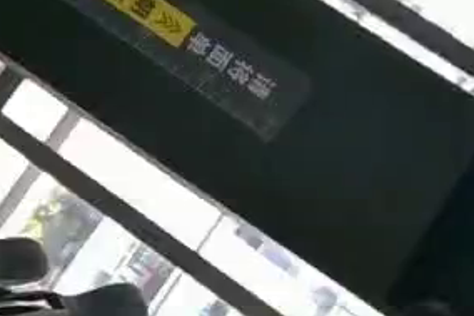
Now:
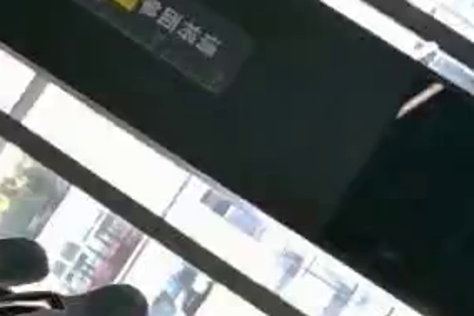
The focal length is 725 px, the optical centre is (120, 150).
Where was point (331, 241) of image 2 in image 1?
[386, 299]
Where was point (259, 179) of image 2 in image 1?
[312, 231]
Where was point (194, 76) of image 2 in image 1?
[244, 118]
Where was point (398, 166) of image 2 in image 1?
[465, 221]
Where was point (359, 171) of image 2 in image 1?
[422, 226]
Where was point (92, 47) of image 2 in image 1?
[135, 85]
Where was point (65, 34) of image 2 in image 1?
[107, 70]
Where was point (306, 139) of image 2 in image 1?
[364, 189]
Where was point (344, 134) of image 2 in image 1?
[406, 185]
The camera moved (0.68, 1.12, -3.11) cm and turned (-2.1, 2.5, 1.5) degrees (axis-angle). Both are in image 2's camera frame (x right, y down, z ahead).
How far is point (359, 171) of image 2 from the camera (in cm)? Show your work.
Same point in image 1: (422, 226)
Lens distortion: small
Corrected for the turn = (422, 226) rotated by (2.1, -2.5, -1.5) degrees = (386, 191)
Parallax in x = 386 - 359 = 27 px
Pixels from centre = 386 - 120 = 266 px
Depth = (focal length * move right - pixels from centre * move ahead) / parallax = (725 * 0.68 - 266 * (-3.11)) / 27 = (493 - (-827.26)) / 27 = 1320.26 / 27 = 48.9 cm
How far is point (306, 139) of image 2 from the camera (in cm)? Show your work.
Same point in image 1: (364, 189)
Lens distortion: small
Corrected for the turn = (364, 189) rotated by (2.1, -2.5, -1.5) degrees = (330, 156)
Parallax in x = 330 - 306 = 24 px
Pixels from centre = 330 - 120 = 210 px
Depth = (focal length * move right - pixels from centre * move ahead) / parallax = (725 * 0.68 - 210 * (-3.11)) / 24 = (493 - (-653.1)) / 24 = 1146.1 / 24 = 47.8 cm
